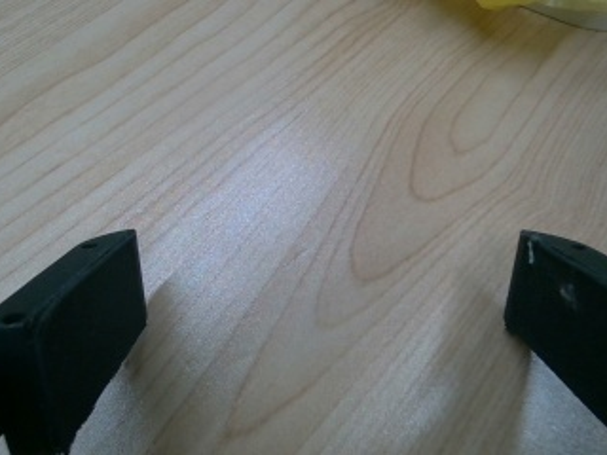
camera-to-point 304,69 distance: 13.7 centimetres.
measured depth of point 327,167: 11.9 centimetres.
point 530,408 camera distance: 9.2 centimetres.
which farther point 285,323 or point 513,72: Point 513,72.
point 4,84 depth (from camera): 12.9 centimetres.
